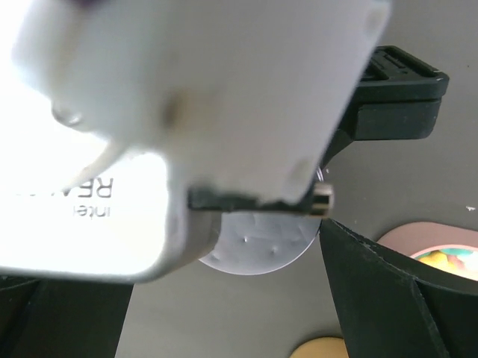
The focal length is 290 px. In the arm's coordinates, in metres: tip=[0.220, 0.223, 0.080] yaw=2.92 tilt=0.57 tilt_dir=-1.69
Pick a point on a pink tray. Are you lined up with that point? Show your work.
Pink tray: pixel (407, 240)
Spot straight below the gripper: (232, 218)
Gap right in the picture ≈ 0.112 m
Gap up in the picture ≈ -0.029 m
Picture right, in the arm's axes = (cos(yaw), sin(yaw)) = (cos(2.92), sin(2.92)) = (-0.976, 0.220)
Picture up, in the arm's axes = (-sin(yaw), cos(yaw)) = (-0.220, -0.976)
Move = gap right × picture right + gap up × picture up = 0.112 × (-0.976, 0.220) + (-0.029) × (-0.220, -0.976) = (-0.103, 0.053) m
Goal = tip + move = (0.220, 0.223) + (-0.103, 0.053) = (0.117, 0.276) m
Length of the move = √((-0.103)² + 0.053²) = 0.116 m
Lined up (within 0.02 m)? 0.116 ≥ 0.02, so no
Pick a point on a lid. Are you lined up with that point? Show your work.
Lid: pixel (261, 250)
Spot straight below the gripper: (232, 218)
Gap right in the picture ≈ 0.016 m
Gap up in the picture ≈ -0.017 m
Picture right, in the arm's axes = (cos(yaw), sin(yaw)) = (cos(2.92), sin(2.92)) = (-0.976, 0.220)
Picture up, in the arm's axes = (-sin(yaw), cos(yaw)) = (-0.220, -0.976)
Move = gap right × picture right + gap up × picture up = 0.016 × (-0.976, 0.220) + (-0.017) × (-0.220, -0.976) = (-0.012, 0.020) m
Goal = tip + move = (0.220, 0.223) + (-0.012, 0.020) = (0.208, 0.243) m
Length of the move = √((-0.012)² + 0.020²) = 0.023 m
Lined up (within 0.02 m)? 0.023 ≥ 0.02, so no
